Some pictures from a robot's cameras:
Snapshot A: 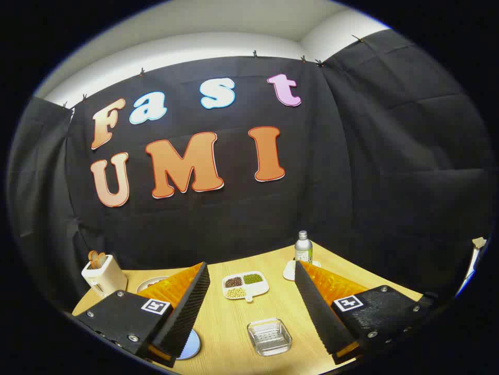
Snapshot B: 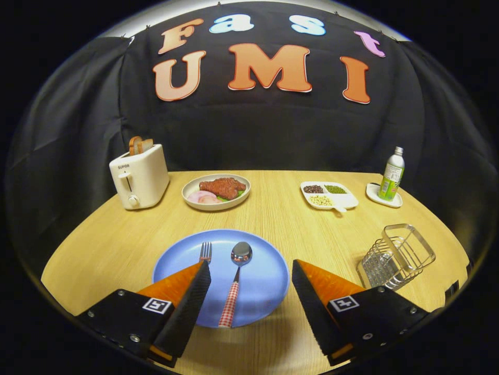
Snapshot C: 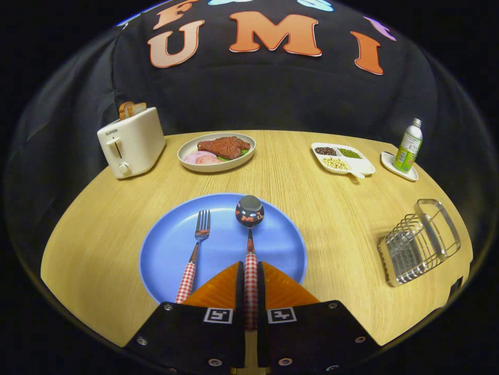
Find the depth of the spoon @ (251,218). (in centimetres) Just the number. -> 18.5
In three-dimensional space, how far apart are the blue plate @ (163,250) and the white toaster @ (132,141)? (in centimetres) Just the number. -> 29.3
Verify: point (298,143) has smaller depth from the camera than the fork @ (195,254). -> No.
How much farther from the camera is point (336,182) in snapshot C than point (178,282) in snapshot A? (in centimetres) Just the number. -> 23.0
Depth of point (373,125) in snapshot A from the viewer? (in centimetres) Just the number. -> 69.3
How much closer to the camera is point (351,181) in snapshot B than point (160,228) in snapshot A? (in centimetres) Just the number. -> 16.9
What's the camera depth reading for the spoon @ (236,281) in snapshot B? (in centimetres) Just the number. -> 21.4
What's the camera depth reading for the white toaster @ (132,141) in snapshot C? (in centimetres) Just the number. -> 31.2
